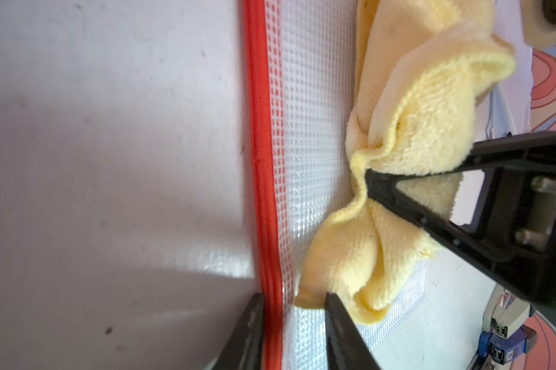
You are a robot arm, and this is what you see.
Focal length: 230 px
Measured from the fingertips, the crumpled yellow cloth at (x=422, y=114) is 8.7 cm away.
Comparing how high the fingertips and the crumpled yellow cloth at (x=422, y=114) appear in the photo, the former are lower.
